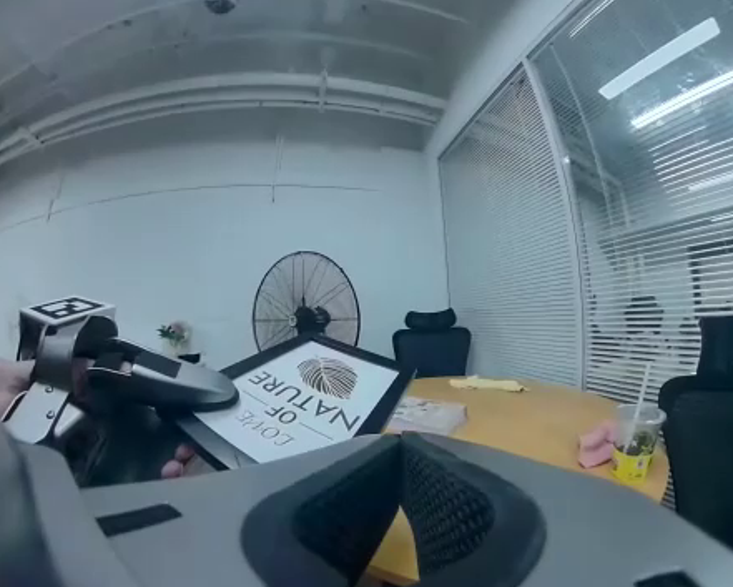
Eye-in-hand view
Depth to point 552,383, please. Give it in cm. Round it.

Estimated at 88 cm.

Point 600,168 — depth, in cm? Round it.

Roughly 66 cm from the viewpoint.

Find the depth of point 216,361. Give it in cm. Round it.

Approximately 180 cm.

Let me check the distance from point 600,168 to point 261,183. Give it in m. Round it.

Roughly 2.23 m in a straight line.

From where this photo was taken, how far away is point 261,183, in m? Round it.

The depth is 1.98 m.

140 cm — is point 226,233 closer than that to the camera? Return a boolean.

False

